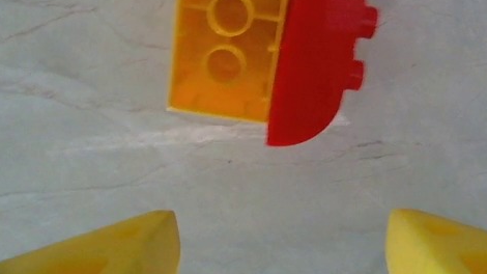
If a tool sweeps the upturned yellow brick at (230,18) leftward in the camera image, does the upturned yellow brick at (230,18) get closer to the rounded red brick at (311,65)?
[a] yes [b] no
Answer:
b
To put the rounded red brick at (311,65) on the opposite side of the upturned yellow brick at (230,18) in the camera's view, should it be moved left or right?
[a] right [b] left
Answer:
b
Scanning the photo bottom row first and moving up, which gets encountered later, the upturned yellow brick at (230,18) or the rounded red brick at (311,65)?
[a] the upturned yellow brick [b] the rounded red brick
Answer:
a
